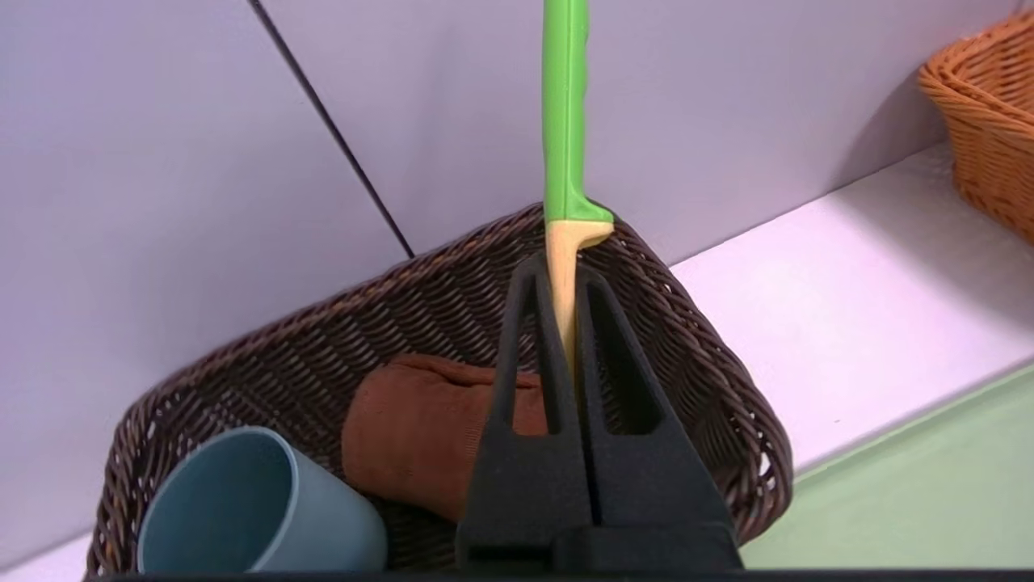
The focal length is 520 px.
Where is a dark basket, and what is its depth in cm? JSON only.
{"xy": [278, 382], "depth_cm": 31.8}
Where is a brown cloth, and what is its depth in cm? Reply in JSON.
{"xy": [418, 413], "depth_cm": 27.5}
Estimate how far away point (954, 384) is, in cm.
28.3
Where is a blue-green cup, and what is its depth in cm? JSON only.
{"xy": [253, 512], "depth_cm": 26.9}
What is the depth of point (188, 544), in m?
0.240
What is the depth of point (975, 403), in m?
0.273
